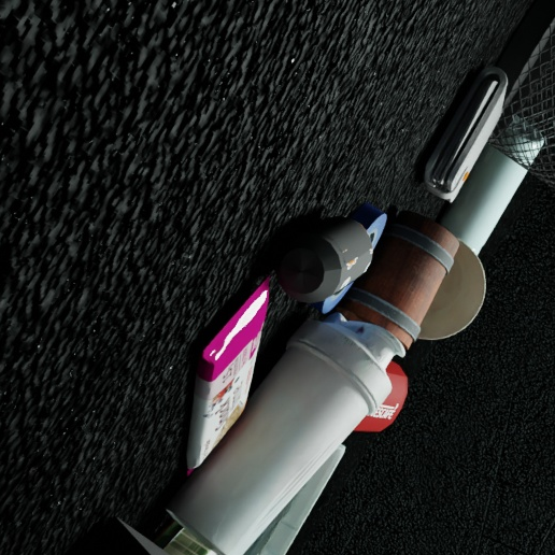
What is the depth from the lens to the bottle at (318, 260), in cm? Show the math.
Edge pixels: (284, 292), (365, 229)
True span across the view ~ 6.9 cm
Span in pixels = sqrt((365 - 284)**2 + (292 - 229)**2) = 103 px
Focal length ~ 990 px
Distance from the camera = focal length * true span / span in pixels = 990 * 6.9 / 103 = 66.3 cm
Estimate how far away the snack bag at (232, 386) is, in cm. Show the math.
Edge pixels: (269, 277), (187, 473)
True span across the view ~ 14.5 cm
Span in pixels = sqrt((269 - 187)**2 + (473 - 277)**2) = 212 px
Distance from the camera = focal length * true span / span in pixels = 990 * 14.5 / 212 = 67.7 cm
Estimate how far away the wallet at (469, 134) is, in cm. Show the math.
Edge pixels: (503, 71), (432, 193)
True span across the view ~ 13.2 cm
Span in pixels = sqrt((503 - 432)**2 + (193 - 71)**2) = 141 px
Distance from the camera = focal length * true span / span in pixels = 990 * 13.2 / 141 = 92.7 cm
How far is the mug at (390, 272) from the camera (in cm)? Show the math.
Edge pixels: (429, 219), (376, 325)
True span across the view ~ 11.5 cm
Span in pixels = sqrt((429 - 376)**2 + (325 - 219)**2) = 119 px
Distance from the camera = focal length * true span / span in pixels = 990 * 11.5 / 119 = 95.7 cm
